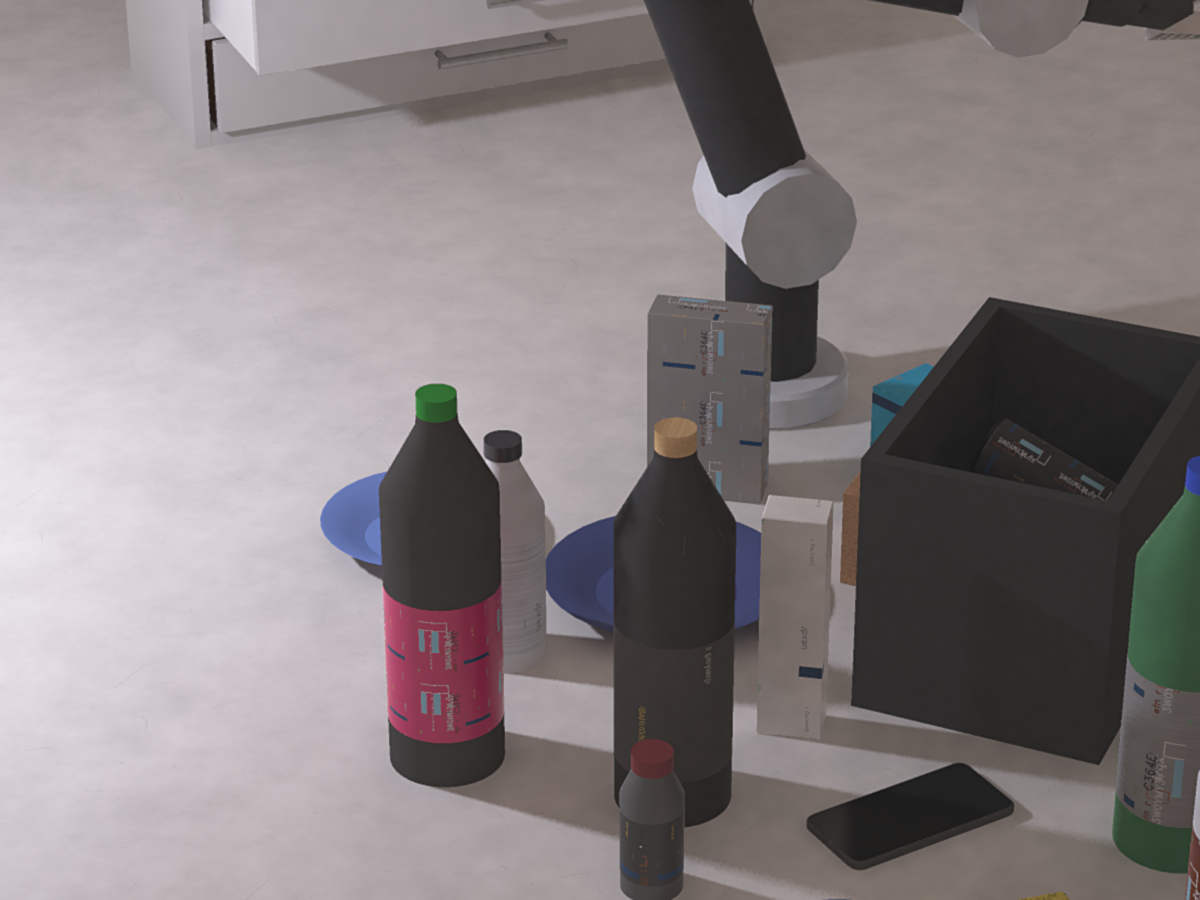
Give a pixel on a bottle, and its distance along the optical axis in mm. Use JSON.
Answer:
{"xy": [652, 825], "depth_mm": 2280}

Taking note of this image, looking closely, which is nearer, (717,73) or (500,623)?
(500,623)

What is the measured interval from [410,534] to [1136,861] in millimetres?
575

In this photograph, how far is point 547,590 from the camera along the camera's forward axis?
2.647 meters

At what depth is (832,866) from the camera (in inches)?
92.54

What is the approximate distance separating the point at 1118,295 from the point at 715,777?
0.970 metres

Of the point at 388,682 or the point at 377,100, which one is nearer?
the point at 388,682

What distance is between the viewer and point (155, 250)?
3.266 metres

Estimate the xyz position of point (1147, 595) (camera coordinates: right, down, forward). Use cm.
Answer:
(37.9, 10.1, 225.5)

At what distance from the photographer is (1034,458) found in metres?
2.535

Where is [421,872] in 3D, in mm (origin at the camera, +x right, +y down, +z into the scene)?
(-129, 304, 2346)

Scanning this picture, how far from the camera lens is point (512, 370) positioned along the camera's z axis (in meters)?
3.034

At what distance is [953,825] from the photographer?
7.810 feet

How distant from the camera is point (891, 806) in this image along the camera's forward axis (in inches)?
94.56

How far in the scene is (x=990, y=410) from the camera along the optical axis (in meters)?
2.691

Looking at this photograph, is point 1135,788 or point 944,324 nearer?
point 1135,788

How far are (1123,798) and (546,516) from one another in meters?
0.647

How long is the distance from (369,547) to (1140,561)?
0.744 metres
